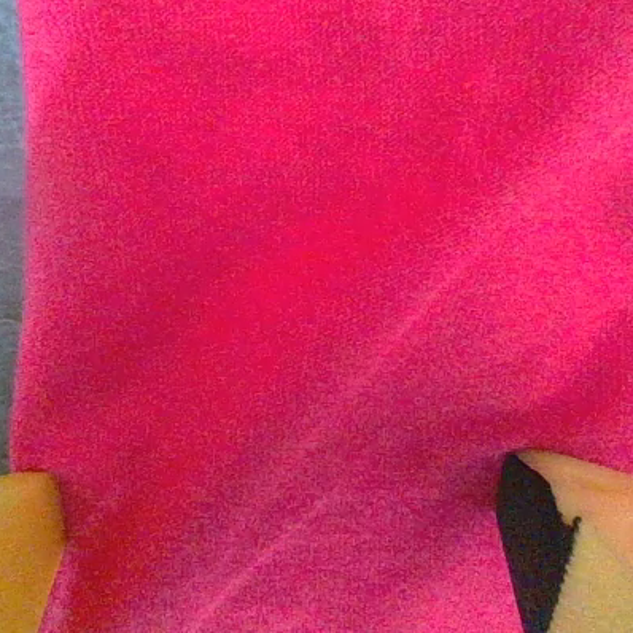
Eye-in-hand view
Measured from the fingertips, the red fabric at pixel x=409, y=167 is 5.0 cm away.
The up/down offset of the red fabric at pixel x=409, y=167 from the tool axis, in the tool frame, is 4.7 cm up.
